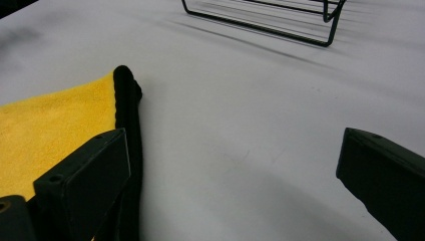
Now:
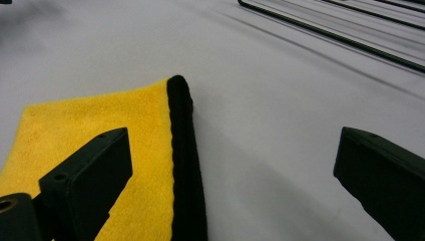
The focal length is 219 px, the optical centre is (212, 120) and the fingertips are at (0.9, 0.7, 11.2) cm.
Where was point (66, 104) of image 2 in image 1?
[34, 100]
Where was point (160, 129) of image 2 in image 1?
[110, 109]
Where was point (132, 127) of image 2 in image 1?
[88, 110]
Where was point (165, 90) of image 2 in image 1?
[112, 78]
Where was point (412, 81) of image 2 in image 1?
[314, 53]
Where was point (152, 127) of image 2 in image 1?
[104, 108]
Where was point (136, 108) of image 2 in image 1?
[92, 96]
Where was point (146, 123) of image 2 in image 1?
[99, 106]
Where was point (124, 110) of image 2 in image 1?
[82, 99]
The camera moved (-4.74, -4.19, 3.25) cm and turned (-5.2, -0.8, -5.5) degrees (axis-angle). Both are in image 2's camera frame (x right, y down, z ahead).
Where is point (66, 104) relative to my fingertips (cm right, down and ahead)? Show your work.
Match in image 1: (34, 100)
Lens distortion: small
Without the rotation = (34, 100) rotated by (5.2, 0.8, 5.5) degrees = (40, 63)
Shift in y = 63 − 104 = -41 px
Pixels from centre = 63 − 120 = -57 px
Depth = (focal length × move down − pixels from centre × move ahead) / shift = (219 × (-4.19) − (-57) × 3.25) / (-41) = (-917.61 − (-185.25)) / (-41) = -732.36 / (-41) = 17.9 cm
Right of the camera = (x − centre x) × depth / focal length = (66 − 212) × 17.9 / 219 = -11.9 cm
Down from the camera = (y − centre y) × depth / focal length = (104 − 120) × 17.9 / 219 = -1.3 cm
Offset = (right, down, depth) − fingertips = (-11.9, -1.3, 17.9) − (0.9, 0.7, 11.2) = (-12.8, -2.0, 6.7) cm
Between the fingers? no
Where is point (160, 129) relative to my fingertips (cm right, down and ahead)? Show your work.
Match in image 1: (110, 109)
Lens distortion: small
Without the rotation = (110, 109) rotated by (5.2, 0.8, 5.5) degrees = (115, 79)
Shift in y = 79 − 129 = -50 px
Pixels from centre = 79 − 120 = -41 px
Depth = (focal length × move down − pixels from centre × move ahead) / shift = (219 × (-4.19) − (-41) × 3.25) / (-50) = (-917.61 − (-133.25)) / (-50) = -784.36 / (-50) = 15.7 cm
Right of the camera = (x − centre x) × depth / focal length = (160 − 212) × 15.7 / 219 = -3.7 cm
Down from the camera = (y − centre y) × depth / focal length = (129 − 120) × 15.7 / 219 = 0.6 cm
Offset = (right, down, depth) − fingertips = (-3.7, 0.6, 15.7) − (0.9, 0.7, 11.2) = (-4.6, -0.1, 4.5) cm
Between the fingers? no
